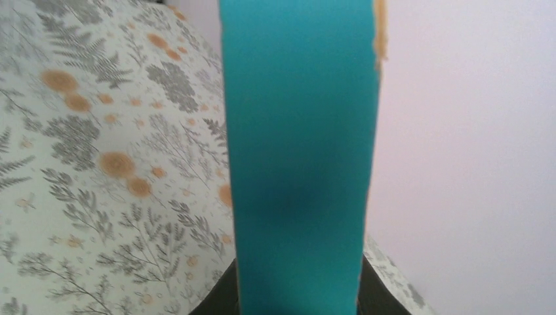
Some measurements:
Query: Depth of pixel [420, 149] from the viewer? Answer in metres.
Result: 0.545 metres
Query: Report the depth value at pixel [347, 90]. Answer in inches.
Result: 2.0 inches
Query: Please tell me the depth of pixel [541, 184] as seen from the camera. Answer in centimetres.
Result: 47.1 centimetres
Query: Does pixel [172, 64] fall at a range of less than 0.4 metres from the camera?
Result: no
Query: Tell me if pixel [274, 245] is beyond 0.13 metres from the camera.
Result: no
